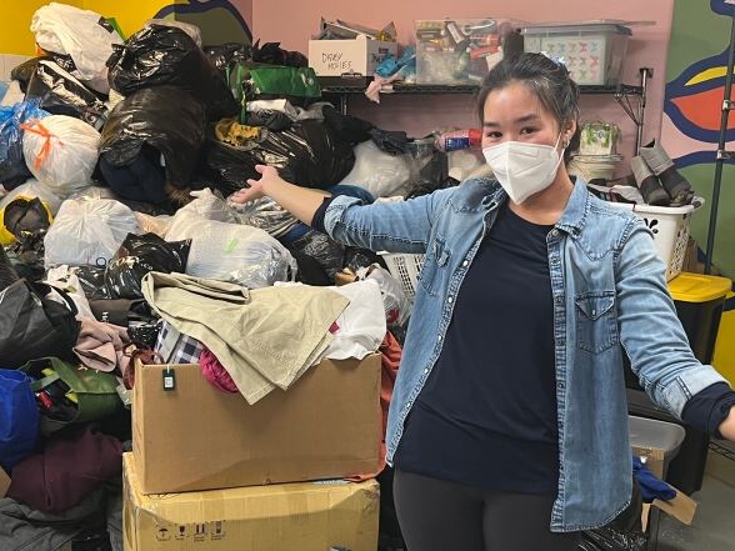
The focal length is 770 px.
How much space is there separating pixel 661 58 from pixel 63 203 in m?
2.62

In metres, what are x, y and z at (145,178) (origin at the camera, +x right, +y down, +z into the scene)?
(-0.90, -0.40, 3.19)

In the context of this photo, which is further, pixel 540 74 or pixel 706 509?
pixel 706 509

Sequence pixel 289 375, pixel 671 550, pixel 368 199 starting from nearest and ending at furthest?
1. pixel 289 375
2. pixel 671 550
3. pixel 368 199

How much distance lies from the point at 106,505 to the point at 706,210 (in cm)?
266

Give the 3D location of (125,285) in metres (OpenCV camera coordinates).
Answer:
(-0.81, 0.03, 2.63)

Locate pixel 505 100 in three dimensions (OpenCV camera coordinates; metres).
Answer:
(0.23, -0.29, 1.26)

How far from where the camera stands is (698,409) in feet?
3.29

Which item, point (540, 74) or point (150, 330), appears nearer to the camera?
point (540, 74)

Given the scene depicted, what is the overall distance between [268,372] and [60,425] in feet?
2.16

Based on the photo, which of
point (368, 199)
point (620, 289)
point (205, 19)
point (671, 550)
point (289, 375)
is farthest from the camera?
point (205, 19)

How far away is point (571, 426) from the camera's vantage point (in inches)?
46.9

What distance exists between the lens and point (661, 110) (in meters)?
3.33

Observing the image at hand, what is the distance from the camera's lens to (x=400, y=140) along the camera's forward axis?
3.55m

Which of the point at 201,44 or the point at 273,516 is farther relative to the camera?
the point at 201,44

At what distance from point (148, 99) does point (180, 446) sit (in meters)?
1.75

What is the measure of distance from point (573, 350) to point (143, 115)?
95.8 inches

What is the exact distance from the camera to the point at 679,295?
2.64m

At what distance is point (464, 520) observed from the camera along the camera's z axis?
1.27 m

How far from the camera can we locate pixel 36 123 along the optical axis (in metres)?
3.27

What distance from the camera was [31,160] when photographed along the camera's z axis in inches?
128

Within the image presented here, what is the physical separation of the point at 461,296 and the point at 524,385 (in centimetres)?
18

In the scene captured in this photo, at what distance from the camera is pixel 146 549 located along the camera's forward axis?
6.38 feet
